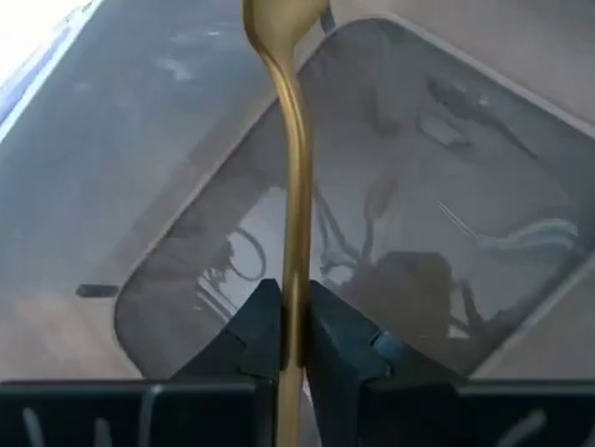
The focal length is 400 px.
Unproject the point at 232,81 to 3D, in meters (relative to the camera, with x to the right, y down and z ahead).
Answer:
(-0.028, -0.060, 0.170)

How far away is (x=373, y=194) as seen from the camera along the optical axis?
6.02 inches

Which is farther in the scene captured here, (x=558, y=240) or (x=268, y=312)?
(x=558, y=240)

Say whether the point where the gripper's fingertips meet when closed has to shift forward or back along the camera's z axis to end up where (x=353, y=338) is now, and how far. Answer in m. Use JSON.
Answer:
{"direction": "back", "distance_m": 0.036}

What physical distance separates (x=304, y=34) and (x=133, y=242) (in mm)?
112

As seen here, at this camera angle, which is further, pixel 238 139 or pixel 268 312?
pixel 238 139

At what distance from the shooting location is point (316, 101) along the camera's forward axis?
163 millimetres

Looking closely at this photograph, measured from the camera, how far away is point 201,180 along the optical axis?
0.168 m

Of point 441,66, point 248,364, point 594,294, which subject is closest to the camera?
point 248,364

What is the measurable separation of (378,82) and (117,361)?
0.159m

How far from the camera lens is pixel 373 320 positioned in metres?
0.147

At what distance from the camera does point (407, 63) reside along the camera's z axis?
6.11 inches

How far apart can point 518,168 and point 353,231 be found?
0.191 ft

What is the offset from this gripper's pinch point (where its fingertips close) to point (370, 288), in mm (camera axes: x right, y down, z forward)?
(26, 5, 40)

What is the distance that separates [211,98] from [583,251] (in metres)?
0.146

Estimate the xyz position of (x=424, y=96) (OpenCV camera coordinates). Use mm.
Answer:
(46, -46, 153)

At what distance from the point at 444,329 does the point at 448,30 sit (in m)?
0.104

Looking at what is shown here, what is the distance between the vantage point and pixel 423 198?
0.149 m

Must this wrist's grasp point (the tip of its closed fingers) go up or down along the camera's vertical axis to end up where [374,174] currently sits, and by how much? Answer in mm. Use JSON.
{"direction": "up", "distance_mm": 37}

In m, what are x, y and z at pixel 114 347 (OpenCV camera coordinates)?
(-0.081, 0.055, 0.171)

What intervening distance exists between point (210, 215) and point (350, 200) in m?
0.058

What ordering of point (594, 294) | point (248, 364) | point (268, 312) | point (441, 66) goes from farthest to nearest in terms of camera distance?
point (441, 66)
point (594, 294)
point (268, 312)
point (248, 364)

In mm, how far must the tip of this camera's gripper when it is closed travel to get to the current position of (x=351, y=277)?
46

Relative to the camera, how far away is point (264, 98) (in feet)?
0.540

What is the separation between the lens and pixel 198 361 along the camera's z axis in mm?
62

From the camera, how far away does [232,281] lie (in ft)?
0.530
